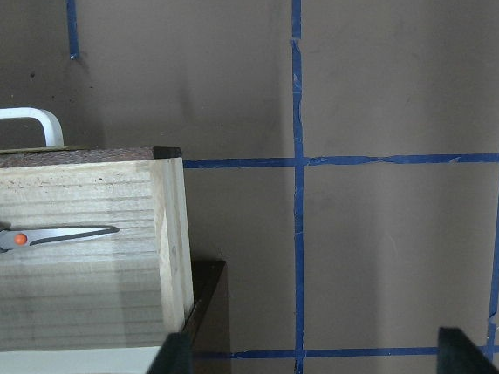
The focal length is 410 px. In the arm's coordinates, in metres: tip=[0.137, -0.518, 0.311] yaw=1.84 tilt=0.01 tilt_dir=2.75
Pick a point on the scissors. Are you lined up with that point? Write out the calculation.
Scissors: at (12, 240)
Going straight down, the gripper lands at: (290, 213)
Offset right in the picture: about -0.244 m
Offset up in the picture: about 0.002 m
Picture right, in the arm's axes = (cos(yaw), sin(yaw)) = (cos(1.84), sin(1.84)) = (-0.266, 0.964)
Picture up, in the arm's axes = (-sin(yaw), cos(yaw)) = (-0.964, -0.266)
Move = offset right * picture right + offset up * picture up = -0.244 * (-0.266, 0.964) + 0.002 * (-0.964, -0.266) = (0.063, -0.236) m
New position = tip + move = (0.137, -0.518) + (0.063, -0.236) = (0.200, -0.754) m
Length of the move = sqrt(0.063^2 + (-0.236)^2) = 0.244 m
Lined up (within 0.02 m)? 0.244 >= 0.02, so no
